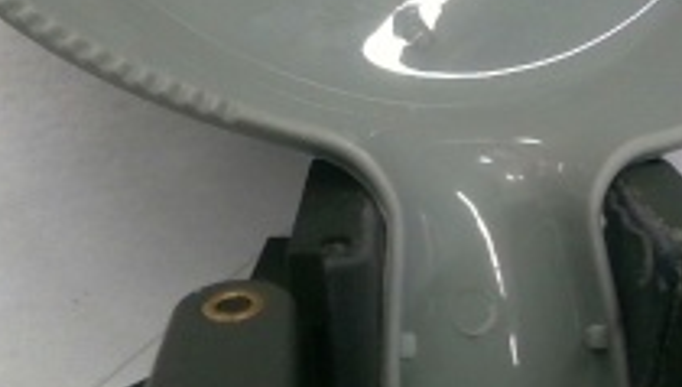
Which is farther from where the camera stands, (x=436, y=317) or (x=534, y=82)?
(x=534, y=82)

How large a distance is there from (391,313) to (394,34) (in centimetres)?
4.7

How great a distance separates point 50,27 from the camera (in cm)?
8.4

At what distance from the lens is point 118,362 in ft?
0.441

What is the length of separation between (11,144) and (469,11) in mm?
94

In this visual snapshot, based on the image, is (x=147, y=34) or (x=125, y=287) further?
(x=125, y=287)

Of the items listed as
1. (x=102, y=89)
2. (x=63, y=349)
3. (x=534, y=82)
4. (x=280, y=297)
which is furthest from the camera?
(x=102, y=89)

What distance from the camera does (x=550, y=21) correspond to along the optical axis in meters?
0.110

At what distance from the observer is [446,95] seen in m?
0.107

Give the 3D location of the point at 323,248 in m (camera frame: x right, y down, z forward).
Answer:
(-0.002, 0.006, 0.079)

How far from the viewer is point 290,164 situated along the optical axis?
6.02 inches

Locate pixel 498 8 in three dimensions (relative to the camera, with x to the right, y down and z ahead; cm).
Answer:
(2.5, -2.9, 11.1)

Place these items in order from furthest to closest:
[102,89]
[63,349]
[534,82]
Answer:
[102,89] → [63,349] → [534,82]

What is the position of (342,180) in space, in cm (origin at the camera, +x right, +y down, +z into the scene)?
(0.1, -0.2, 9.5)

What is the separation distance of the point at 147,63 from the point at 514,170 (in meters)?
0.047

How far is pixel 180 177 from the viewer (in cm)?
14.9

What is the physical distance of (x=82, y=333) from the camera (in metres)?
0.136

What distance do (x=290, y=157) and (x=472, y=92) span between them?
5.6 cm

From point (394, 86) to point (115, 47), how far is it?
4.0cm

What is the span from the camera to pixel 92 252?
14.2cm

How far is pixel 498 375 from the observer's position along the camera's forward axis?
0.268ft

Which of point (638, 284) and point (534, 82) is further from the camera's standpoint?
point (534, 82)
